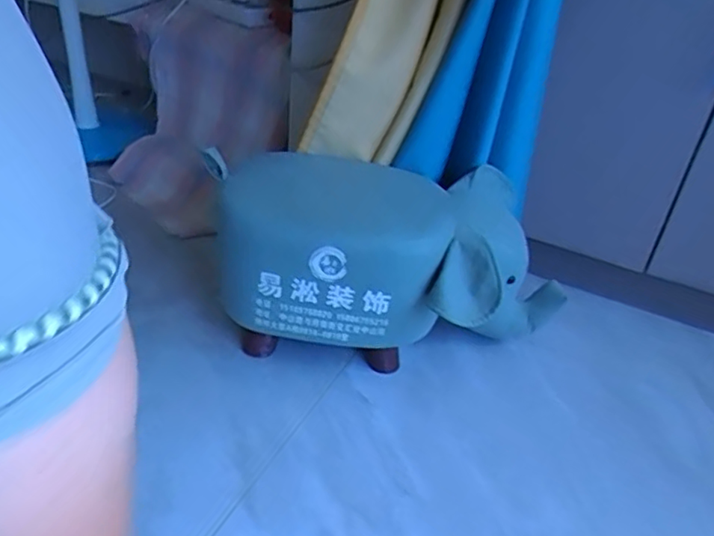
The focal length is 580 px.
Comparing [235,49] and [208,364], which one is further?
[235,49]

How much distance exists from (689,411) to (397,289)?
0.473 m

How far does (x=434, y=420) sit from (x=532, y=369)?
19.3 centimetres

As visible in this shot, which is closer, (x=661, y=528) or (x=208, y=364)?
(x=661, y=528)

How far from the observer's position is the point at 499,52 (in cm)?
74.5

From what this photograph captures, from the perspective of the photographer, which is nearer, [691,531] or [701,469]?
[691,531]

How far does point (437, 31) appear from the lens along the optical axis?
0.723 m

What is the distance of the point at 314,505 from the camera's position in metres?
0.637

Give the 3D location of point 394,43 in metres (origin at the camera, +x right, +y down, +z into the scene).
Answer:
(0.048, -0.287, 0.745)

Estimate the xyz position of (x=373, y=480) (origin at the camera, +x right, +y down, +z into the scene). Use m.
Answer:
(0.019, 0.243, 0.671)

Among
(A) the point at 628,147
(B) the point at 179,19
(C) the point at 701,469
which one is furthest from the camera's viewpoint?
(B) the point at 179,19

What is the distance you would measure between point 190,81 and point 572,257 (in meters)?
0.779

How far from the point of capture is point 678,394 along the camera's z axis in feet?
2.752

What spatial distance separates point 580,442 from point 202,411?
48.1 cm

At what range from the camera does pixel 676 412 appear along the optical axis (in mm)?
806

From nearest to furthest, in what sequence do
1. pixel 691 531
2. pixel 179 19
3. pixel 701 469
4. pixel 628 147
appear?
pixel 691 531 < pixel 701 469 < pixel 628 147 < pixel 179 19

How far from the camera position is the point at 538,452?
0.724m

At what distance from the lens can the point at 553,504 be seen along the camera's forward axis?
26.06 inches

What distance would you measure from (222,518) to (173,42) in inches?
35.17

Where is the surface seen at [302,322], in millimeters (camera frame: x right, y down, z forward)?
(-68, 68, 735)

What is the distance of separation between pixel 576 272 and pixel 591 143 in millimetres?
256

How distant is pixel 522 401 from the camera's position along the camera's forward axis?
793mm

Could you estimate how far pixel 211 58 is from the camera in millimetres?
1105
